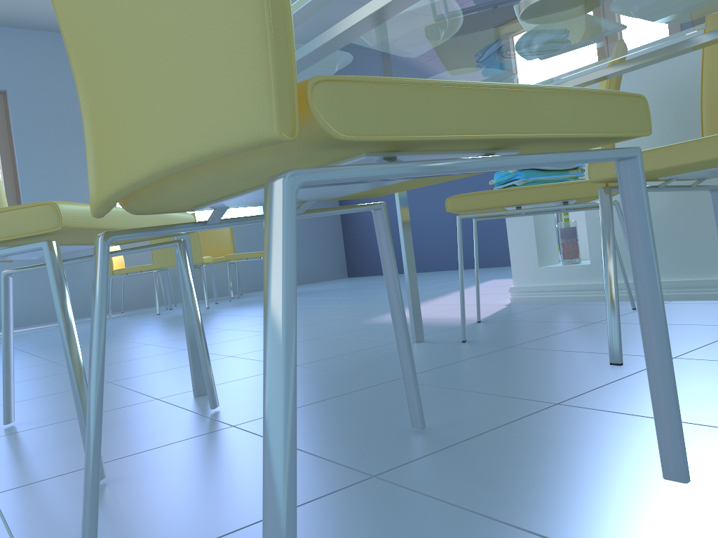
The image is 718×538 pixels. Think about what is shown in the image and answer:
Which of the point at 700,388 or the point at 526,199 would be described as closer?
the point at 700,388

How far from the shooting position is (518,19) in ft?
3.03

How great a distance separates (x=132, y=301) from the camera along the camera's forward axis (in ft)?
18.7

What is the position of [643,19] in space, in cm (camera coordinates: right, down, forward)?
(45, -40, 99)

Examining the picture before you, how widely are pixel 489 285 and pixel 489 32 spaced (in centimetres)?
255

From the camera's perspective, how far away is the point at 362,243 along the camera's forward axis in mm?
6826

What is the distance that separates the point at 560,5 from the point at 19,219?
31.5 inches

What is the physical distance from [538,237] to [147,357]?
4.79 ft

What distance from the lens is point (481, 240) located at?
5.44 meters

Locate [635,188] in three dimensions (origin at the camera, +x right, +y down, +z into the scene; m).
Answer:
(0.26, -0.07, 0.58)

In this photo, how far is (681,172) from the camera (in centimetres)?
112

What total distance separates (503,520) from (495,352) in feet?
2.82

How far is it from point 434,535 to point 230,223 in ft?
1.27

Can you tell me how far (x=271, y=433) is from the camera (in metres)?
0.34

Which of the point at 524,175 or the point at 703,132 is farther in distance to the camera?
the point at 524,175

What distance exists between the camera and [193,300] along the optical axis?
117cm

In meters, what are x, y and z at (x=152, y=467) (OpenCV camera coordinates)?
(-0.29, 0.28, 0.87)

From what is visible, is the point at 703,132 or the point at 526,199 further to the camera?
the point at 526,199

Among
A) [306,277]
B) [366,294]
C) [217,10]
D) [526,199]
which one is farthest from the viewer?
[306,277]

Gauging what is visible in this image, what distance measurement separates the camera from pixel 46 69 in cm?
537

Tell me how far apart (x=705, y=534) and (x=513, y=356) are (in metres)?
0.84

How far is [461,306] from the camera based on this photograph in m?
1.60

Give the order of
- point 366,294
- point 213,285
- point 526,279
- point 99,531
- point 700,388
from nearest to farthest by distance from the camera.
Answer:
point 99,531 → point 700,388 → point 526,279 → point 366,294 → point 213,285
